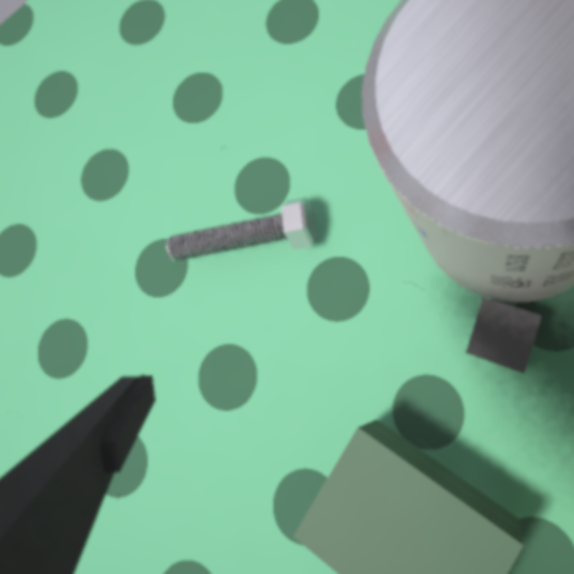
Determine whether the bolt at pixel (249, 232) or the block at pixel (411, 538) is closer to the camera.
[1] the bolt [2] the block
[2] the block
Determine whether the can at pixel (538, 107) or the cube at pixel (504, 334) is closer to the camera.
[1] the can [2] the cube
[1] the can
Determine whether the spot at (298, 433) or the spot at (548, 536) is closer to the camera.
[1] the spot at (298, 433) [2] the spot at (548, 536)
[2] the spot at (548, 536)
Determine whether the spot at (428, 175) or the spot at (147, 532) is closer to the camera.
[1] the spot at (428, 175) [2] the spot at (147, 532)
[1] the spot at (428, 175)
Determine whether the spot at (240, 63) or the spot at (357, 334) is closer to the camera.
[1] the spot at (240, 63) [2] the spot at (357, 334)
[2] the spot at (357, 334)
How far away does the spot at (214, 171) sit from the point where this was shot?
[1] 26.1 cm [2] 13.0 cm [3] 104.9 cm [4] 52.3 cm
[1] 26.1 cm
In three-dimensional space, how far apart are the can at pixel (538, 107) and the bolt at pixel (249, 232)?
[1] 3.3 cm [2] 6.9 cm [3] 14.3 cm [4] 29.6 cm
[3] 14.3 cm
